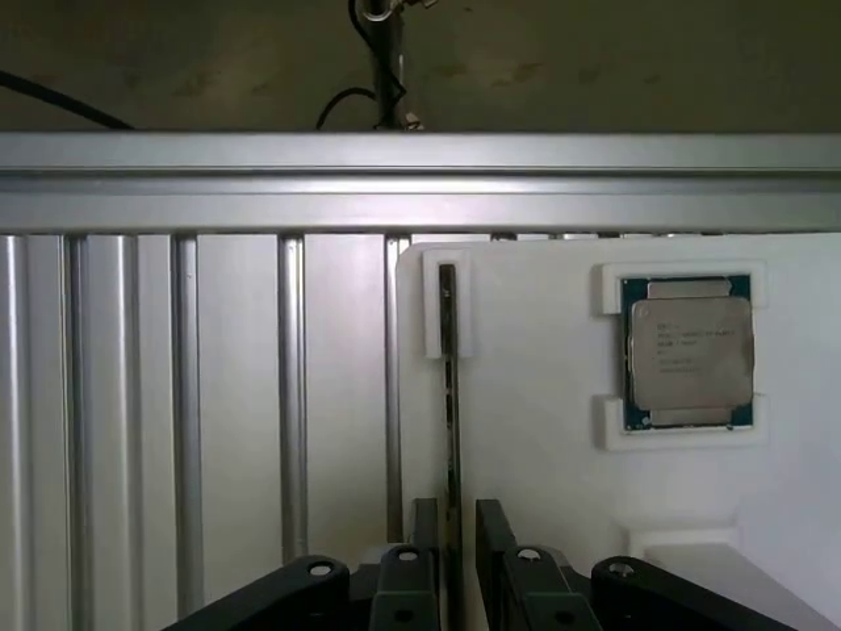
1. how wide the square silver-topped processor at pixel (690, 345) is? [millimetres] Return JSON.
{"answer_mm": 42}
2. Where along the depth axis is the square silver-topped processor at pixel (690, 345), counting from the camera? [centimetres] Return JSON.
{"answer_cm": 17.3}
